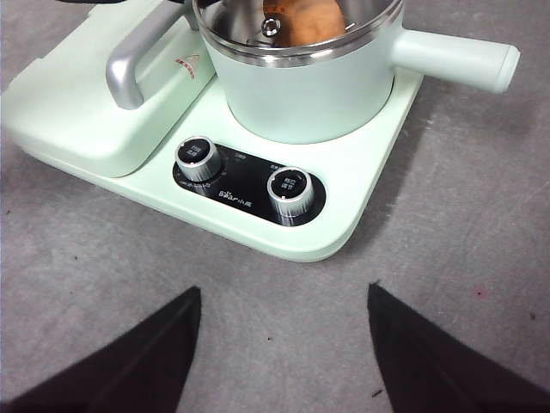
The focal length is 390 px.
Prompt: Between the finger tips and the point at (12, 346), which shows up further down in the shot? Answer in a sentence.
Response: The point at (12, 346) is further down in the shot.

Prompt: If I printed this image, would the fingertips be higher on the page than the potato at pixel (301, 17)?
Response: No.

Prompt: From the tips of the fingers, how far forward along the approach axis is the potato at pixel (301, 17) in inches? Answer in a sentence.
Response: Along where the gripper points, the separation between its tips and the potato at pixel (301, 17) is 8.3 in.

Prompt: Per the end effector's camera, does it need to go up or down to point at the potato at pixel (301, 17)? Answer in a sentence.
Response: For the jaws to point directly at the potato at pixel (301, 17), the camera frame direction is up.

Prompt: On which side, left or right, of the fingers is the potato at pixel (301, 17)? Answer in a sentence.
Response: With respect to the fingers, the potato at pixel (301, 17) is located on the right.

